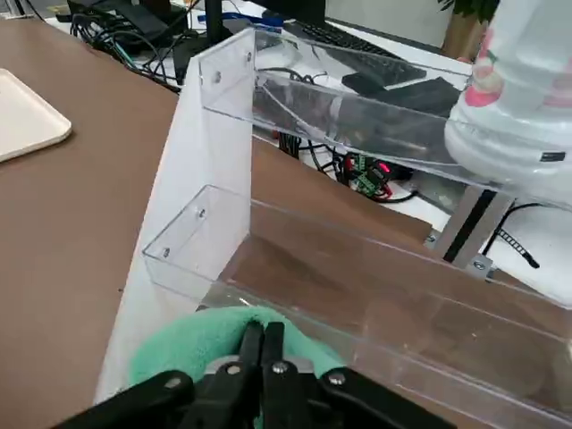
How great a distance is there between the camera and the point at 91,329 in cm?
30.2

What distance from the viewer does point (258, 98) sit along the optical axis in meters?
0.21

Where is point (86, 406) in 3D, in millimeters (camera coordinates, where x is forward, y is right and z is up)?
(259, -151, -143)

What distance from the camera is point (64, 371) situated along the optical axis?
0.28 m

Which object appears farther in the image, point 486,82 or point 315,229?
point 315,229

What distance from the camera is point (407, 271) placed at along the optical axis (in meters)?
0.38

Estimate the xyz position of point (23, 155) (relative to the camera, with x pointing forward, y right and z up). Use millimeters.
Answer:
(468, -359, 82)

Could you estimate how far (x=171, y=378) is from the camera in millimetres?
103

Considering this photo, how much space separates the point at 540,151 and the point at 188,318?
0.598 ft

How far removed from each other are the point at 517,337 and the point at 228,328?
1.047 feet

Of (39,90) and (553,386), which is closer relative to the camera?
(553,386)

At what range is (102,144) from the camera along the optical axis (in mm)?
503

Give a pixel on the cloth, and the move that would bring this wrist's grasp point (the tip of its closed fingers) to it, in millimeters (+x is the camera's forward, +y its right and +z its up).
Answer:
[184, 350], offset (-10, -35, -2)

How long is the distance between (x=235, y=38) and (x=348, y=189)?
28.3cm

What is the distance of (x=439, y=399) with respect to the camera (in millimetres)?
197

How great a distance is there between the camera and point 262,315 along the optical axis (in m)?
0.15

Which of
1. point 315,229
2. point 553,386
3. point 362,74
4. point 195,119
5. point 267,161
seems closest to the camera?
point 195,119

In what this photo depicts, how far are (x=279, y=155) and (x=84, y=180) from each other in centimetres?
26.6
